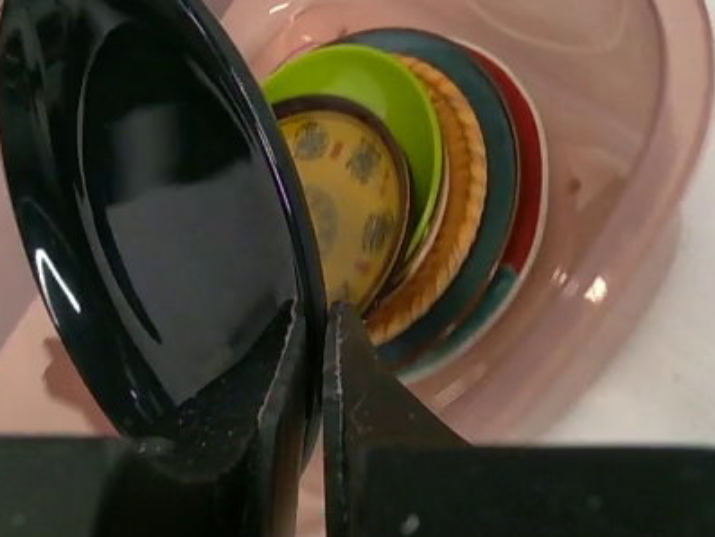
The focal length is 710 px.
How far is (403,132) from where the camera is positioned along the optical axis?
1.169 feet

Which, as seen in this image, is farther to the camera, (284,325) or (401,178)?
(401,178)

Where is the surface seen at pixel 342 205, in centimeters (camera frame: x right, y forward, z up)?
(-0.8, 37.0, 3.3)

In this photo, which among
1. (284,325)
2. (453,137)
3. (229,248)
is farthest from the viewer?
(453,137)

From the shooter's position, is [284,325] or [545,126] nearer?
[284,325]

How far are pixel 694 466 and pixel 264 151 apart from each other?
111mm

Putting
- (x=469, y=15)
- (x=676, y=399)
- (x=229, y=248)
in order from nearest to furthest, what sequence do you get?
(x=229, y=248) → (x=676, y=399) → (x=469, y=15)

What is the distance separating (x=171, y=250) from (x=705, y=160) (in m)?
0.27

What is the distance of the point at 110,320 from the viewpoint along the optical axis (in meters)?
0.23

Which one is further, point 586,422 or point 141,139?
point 586,422

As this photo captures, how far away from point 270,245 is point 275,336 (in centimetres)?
5.5

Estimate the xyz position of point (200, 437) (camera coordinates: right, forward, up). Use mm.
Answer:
(-18, 79, -19)

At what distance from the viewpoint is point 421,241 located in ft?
1.12

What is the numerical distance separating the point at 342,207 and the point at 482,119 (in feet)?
0.28

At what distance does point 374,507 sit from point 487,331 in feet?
1.11

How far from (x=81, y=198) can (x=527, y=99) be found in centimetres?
23.2

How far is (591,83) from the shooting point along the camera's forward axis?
1.217ft

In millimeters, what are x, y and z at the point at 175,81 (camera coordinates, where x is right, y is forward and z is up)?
(-45, 173, 47)

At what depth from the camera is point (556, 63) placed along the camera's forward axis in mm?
382

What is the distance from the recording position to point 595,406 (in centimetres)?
33.5

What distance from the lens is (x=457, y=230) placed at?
0.34 meters

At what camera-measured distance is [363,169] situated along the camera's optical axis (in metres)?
0.36

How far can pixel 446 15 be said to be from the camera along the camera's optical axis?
439 mm
